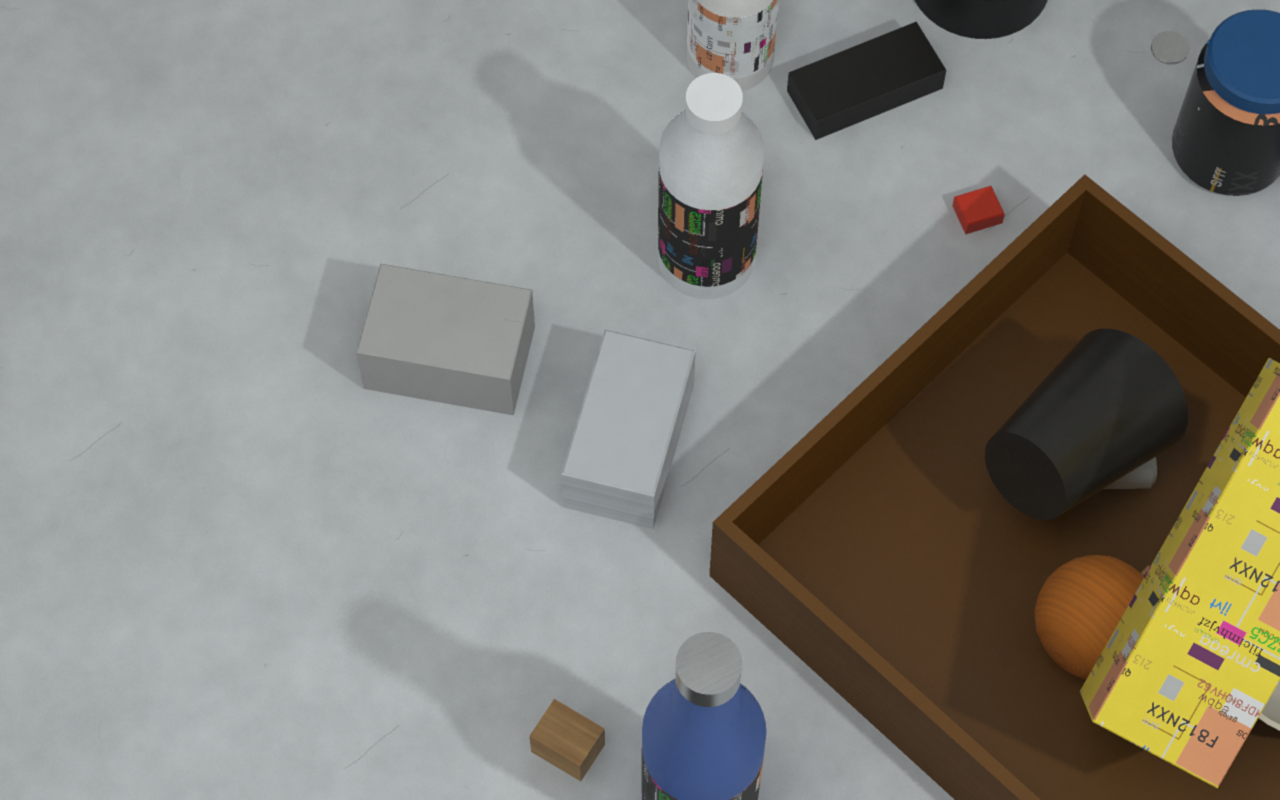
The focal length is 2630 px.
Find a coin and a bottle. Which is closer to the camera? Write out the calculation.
Coin: at (1169, 47), depth ≈ 160.1 cm
Bottle: at (709, 191), depth ≈ 141.8 cm
Depths: 141.8 < 160.1
Closer to the camera: bottle
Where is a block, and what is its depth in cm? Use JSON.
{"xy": [978, 210], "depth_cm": 153.8}
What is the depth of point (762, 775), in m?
1.400
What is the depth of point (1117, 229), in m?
1.476
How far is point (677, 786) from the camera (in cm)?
125.8
